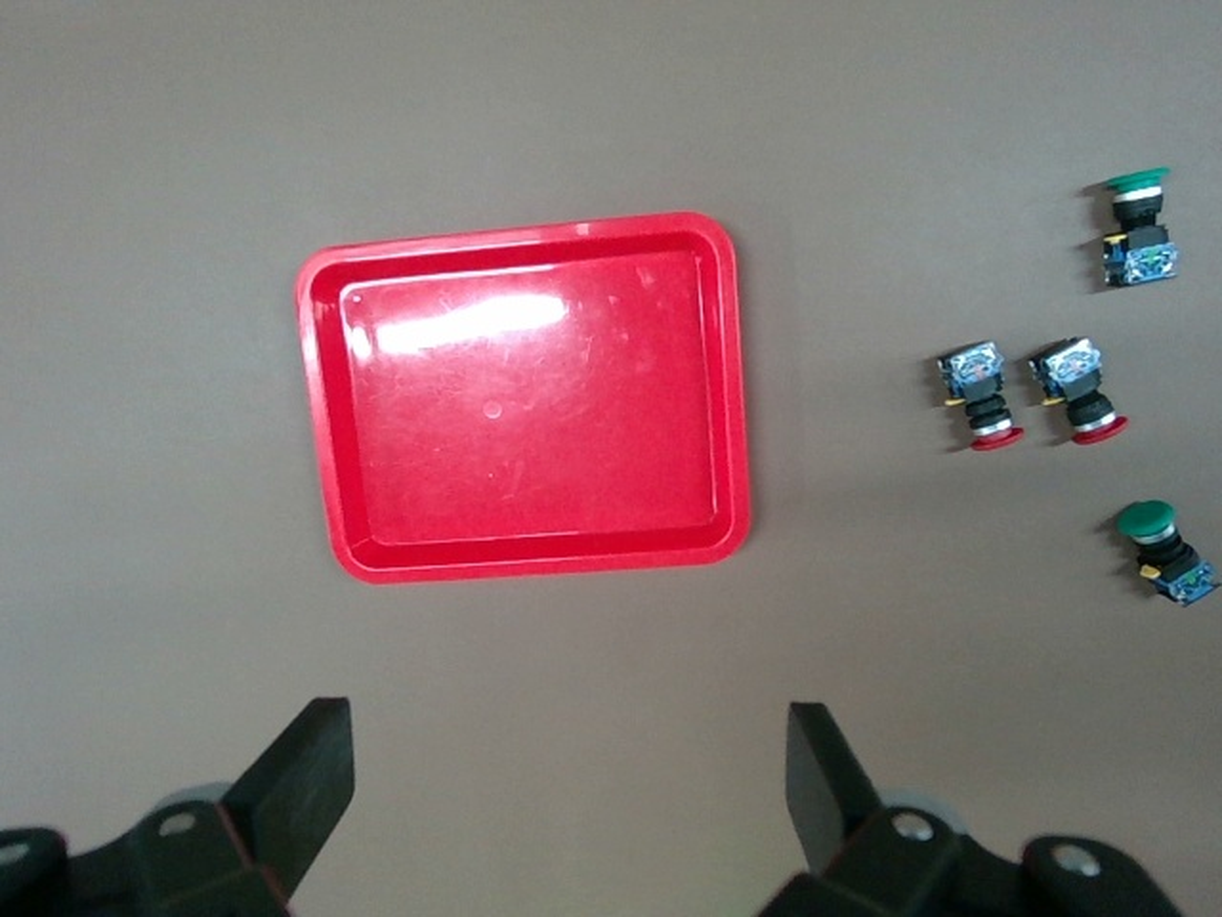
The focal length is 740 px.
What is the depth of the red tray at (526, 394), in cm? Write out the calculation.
Real size ≈ 33.4 cm
Opposite edges: (313, 419), (743, 384)
Apparent size = √((743 - 313)² + (419 - 384)²) = 431 px
Depth = focal length × real size / apparent size = 740 × 33.4 / 431 = 57.3 cm
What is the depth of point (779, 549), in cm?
60.4
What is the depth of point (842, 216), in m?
0.560
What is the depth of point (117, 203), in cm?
58.5
